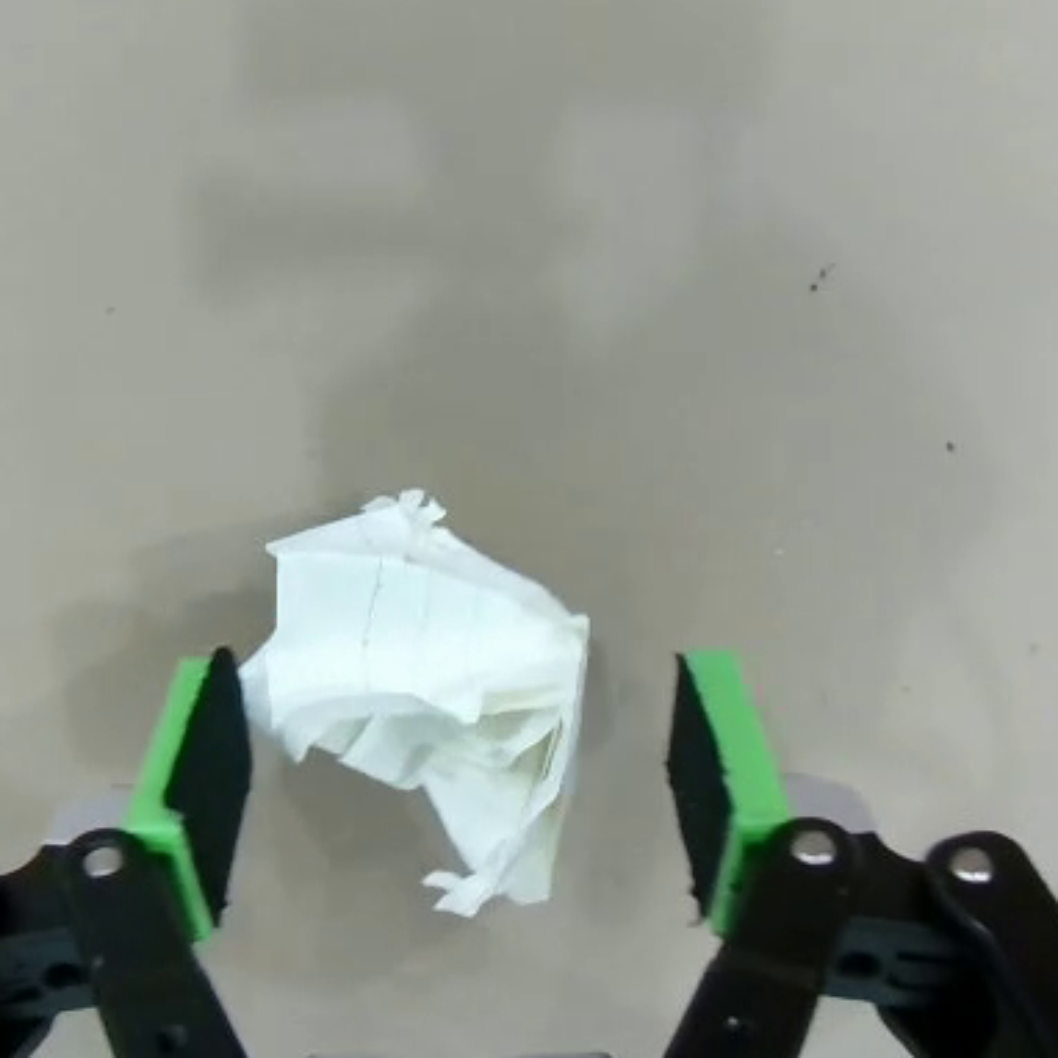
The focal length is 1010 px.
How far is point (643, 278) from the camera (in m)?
0.152
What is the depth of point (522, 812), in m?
0.137
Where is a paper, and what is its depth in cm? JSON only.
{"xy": [416, 660], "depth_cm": 13.3}
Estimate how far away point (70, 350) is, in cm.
15.4
